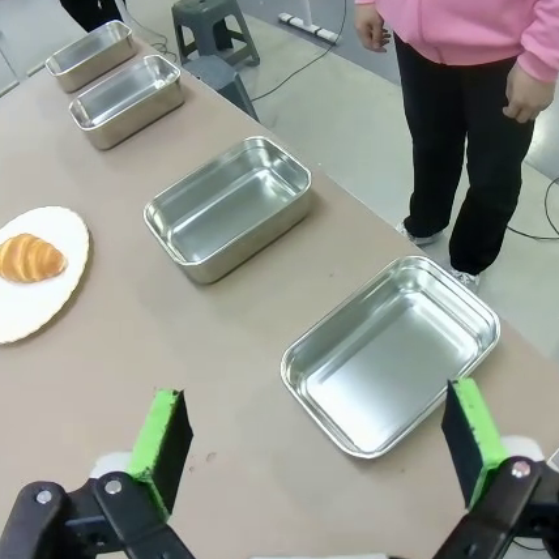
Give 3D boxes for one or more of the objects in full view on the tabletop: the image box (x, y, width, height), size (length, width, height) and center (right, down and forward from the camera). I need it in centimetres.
1. metal tray: [282, 256, 218, 202], [18.1, 12.3, 4.7], [10.5, 7.2, 42.9] cm
2. metal tray: [144, 137, 167, 146], [18.8, 13.9, 5.4], [-5.4, -8.4, 55.5] cm

